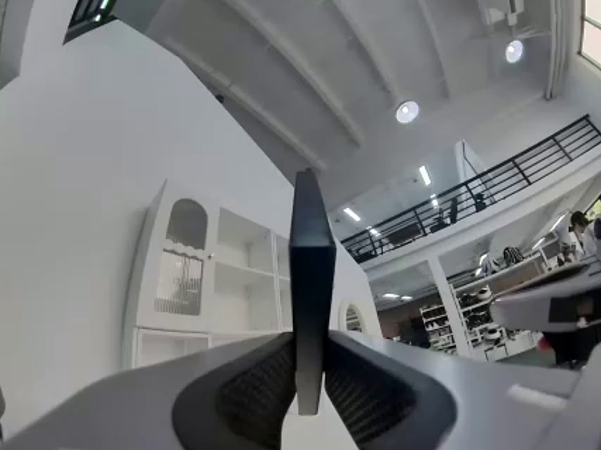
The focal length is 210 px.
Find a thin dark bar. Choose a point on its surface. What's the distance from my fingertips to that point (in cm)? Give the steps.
Where the fingertips would meet: pixel (327, 327), depth ≈ 11.0 cm
Thin dark bar: pixel (310, 281), depth ≈ 8.6 cm
Forward = object depth - fingertip depth = 8.6 - 11.0 = -2.4 cm
Right of the fingertips ≈ -0.9 cm
Down from the fingertips ≈ -3.2 cm
Total distance = sqrt(forward^2 + right^2 + down^2) = sqrt((-2.4)^2 + (-0.9)^2 + (-3.2)^2) = 4.1 cm
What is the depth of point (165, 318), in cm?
62.1
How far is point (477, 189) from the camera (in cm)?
403.2
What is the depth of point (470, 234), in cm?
368.9
